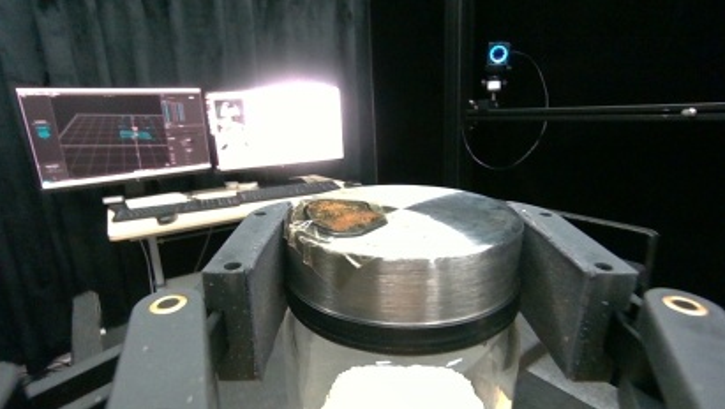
**The round metal lid near (404, 252) is how far from the camera?**
approx. 0.073 m

**Depth comparison between pixel (34, 185) and pixel (701, 212): which is farther?**
pixel (34, 185)

**depth of pixel (648, 129)**
approx. 0.939 m

**In this image, which is closer: pixel (90, 78) or pixel (471, 302)?**
pixel (471, 302)

**What's the as-the-crow-flies distance from pixel (20, 163) to the round metal lid near (404, 252)?**
approx. 1.910 m

